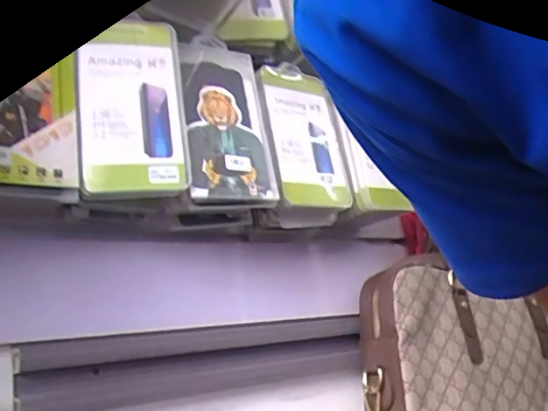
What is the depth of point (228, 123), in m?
0.545
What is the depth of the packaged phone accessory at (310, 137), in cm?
62.7
